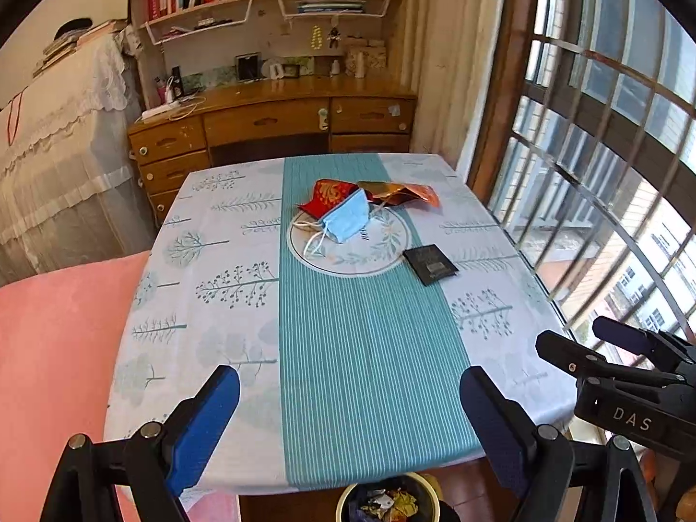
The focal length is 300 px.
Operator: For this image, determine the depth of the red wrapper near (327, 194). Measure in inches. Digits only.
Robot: 19.6
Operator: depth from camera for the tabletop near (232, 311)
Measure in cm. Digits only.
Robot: 37.5
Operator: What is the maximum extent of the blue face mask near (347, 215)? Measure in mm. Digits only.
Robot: 87
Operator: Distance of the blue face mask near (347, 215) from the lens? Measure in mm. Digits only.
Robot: 455
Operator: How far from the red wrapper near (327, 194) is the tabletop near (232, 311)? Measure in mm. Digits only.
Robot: 259
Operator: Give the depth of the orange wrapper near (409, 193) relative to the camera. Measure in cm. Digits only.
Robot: 50.0
